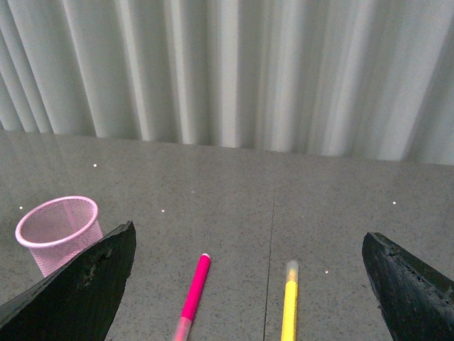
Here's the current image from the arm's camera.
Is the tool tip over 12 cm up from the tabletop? Yes
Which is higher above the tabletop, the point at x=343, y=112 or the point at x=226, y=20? point at x=226, y=20
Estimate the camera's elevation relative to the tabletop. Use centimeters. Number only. 31.1
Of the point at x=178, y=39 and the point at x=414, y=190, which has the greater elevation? point at x=178, y=39
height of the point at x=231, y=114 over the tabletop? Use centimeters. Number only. 8.6
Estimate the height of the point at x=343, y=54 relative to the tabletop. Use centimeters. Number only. 22.7
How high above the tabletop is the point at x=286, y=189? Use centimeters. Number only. 0.0
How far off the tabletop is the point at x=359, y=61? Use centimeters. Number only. 21.6
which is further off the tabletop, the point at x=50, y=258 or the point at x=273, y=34 point at x=273, y=34
